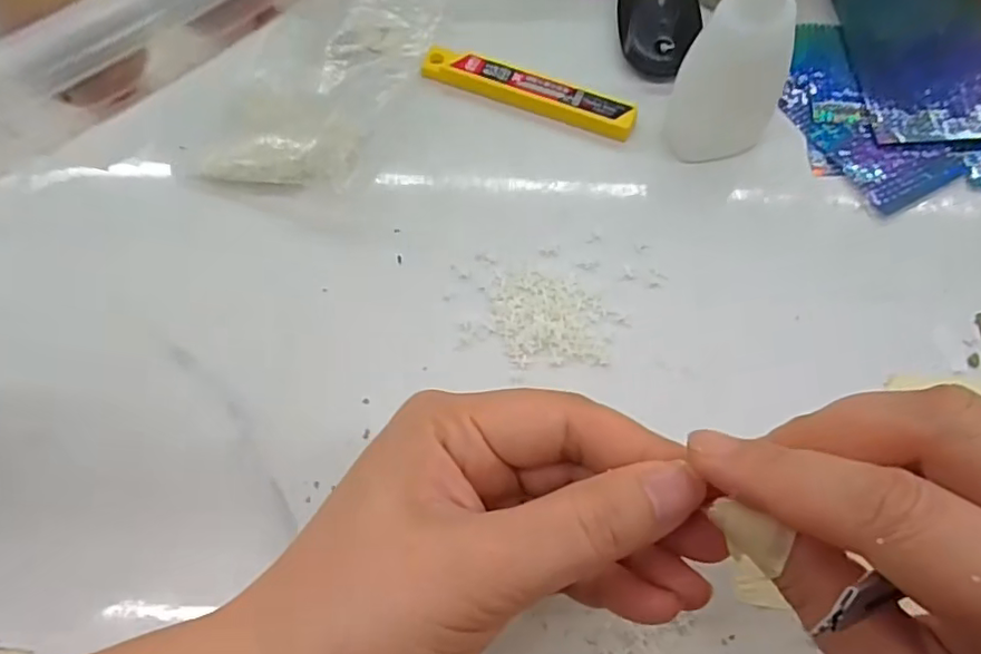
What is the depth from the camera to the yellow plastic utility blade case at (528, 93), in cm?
29.7
